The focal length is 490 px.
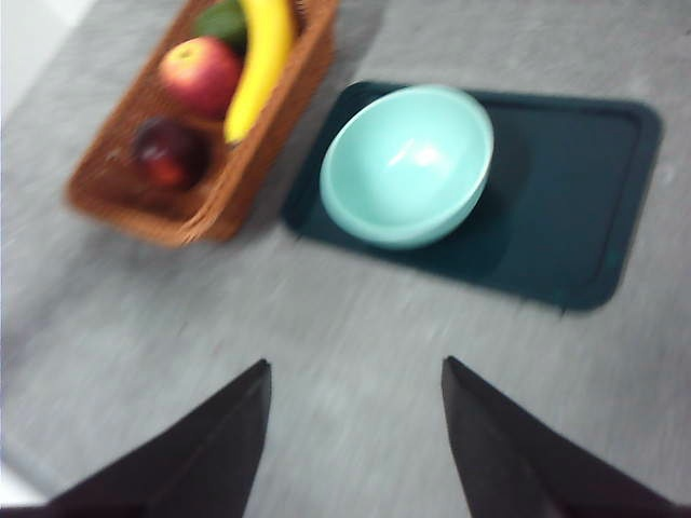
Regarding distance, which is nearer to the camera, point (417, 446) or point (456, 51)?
point (417, 446)

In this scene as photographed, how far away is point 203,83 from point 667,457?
45.0cm

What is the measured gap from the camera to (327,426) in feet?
1.11

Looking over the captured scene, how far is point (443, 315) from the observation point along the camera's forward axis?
0.34 meters

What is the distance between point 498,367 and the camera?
1.032ft

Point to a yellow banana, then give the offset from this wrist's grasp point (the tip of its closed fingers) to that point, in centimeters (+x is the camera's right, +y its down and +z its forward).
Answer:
(261,55), offset (-8.3, -21.0, 31.3)

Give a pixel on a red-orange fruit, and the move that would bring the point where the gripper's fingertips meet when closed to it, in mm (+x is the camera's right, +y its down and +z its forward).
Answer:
(200, 73), offset (-141, -197, 322)

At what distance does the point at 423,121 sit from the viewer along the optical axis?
37.5cm

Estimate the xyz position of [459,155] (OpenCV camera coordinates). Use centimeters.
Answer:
(7.9, -7.7, 36.8)

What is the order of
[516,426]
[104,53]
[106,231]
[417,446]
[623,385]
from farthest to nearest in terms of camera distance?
[104,53] > [106,231] > [417,446] > [623,385] > [516,426]

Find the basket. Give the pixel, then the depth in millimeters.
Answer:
[211, 210], 382 millimeters

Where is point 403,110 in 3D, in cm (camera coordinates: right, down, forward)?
(3.8, -11.3, 37.4)

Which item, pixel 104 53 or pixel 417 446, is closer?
pixel 417 446

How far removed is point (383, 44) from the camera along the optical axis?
480mm

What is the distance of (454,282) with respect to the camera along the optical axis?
0.35 meters

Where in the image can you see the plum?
[167,154]

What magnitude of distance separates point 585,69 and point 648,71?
0.04m

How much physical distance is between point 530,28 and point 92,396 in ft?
1.63

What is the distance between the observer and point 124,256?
0.49 metres

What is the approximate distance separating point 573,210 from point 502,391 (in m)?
0.13

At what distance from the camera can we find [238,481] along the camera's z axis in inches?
3.89
